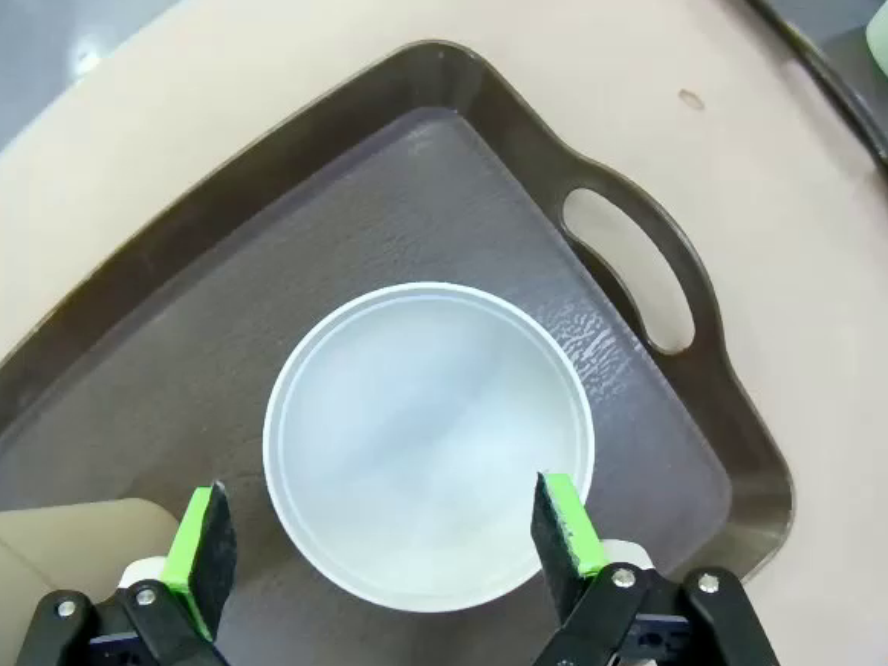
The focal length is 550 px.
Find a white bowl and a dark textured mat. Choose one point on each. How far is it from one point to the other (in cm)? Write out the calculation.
White bowl: at (430, 442), depth ~ 23.0 cm
Dark textured mat: at (404, 220), depth ~ 25.0 cm
Difference across the image ~ 9.8 cm
Depth difference = 25.0 - 23.0 = 2.0 cm
Total distance = sqrt(difference across the image**2 + depth difference**2) = sqrt(9.8**2 + 2.0**2) = 10.0 cm
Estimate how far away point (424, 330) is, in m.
0.21
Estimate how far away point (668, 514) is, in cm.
22.7
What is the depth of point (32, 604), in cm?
11.4
